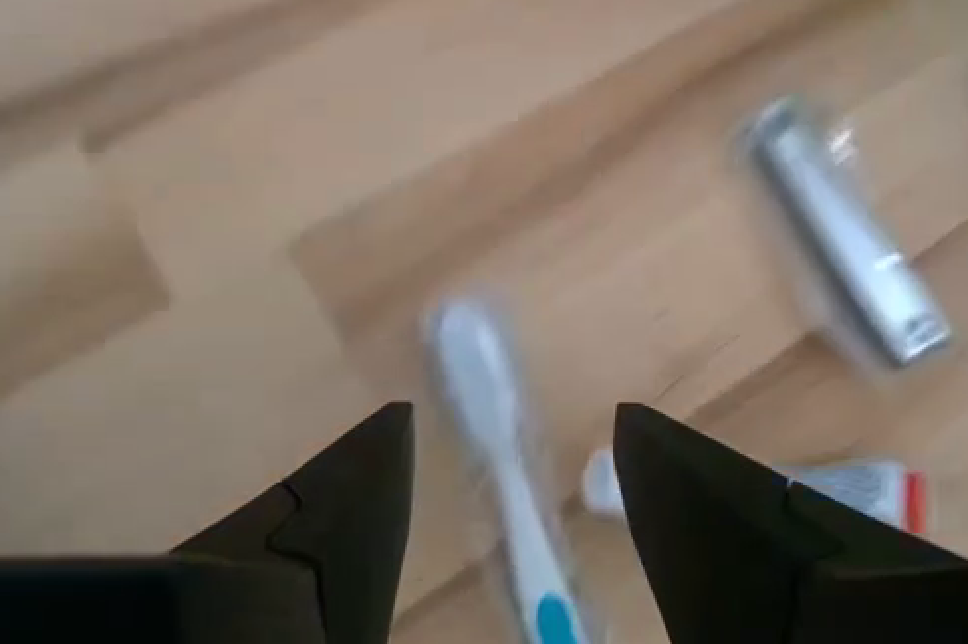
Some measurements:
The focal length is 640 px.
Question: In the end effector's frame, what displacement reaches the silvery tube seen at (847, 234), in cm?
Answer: 9.7 centimeters to the right; 1.9 centimeters up; 7.9 centimeters forward

